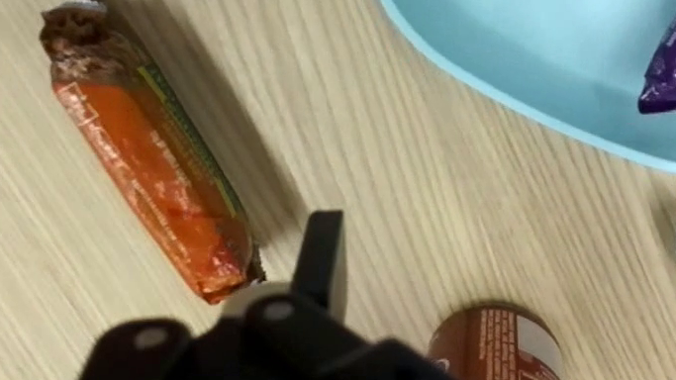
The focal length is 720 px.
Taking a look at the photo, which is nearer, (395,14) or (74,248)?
(395,14)

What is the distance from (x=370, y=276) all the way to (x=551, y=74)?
4.47 inches

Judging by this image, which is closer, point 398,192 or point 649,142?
point 649,142

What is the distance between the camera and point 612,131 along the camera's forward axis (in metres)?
0.236

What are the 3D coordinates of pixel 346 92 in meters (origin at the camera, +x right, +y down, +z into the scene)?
(0.004, -0.038, 0.277)

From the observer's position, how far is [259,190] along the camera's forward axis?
301 mm

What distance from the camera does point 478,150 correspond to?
274 mm

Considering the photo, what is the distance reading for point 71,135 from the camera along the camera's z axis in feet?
1.016

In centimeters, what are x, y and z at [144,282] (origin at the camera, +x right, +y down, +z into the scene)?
(-8.5, 4.1, 33.1)

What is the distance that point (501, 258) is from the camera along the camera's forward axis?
28.9 centimetres

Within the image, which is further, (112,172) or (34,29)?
(34,29)

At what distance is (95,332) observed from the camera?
1.140 feet

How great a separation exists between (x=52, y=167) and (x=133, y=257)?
0.166ft

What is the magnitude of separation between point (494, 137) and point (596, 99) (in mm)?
41

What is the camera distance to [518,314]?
29.7cm

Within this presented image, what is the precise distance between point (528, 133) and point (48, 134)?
19.6cm

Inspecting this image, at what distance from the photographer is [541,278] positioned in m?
0.289
